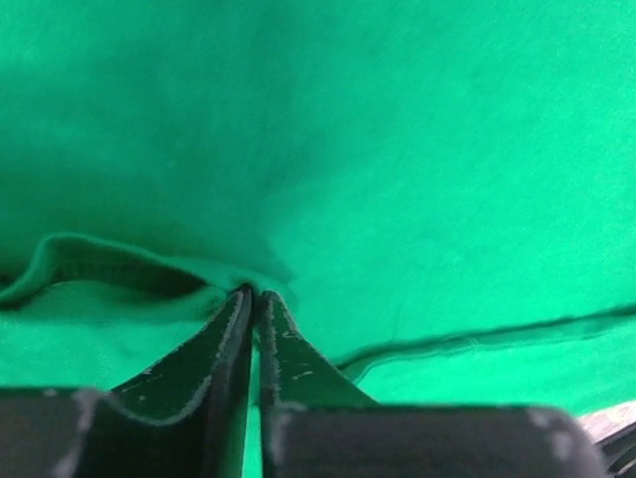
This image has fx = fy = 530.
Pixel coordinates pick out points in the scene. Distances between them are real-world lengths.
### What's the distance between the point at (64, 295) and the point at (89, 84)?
2.2 inches

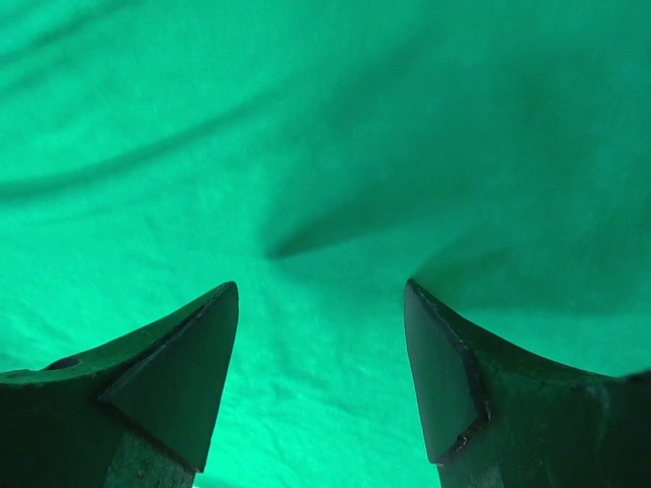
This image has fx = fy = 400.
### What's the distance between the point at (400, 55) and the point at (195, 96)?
2.7 inches

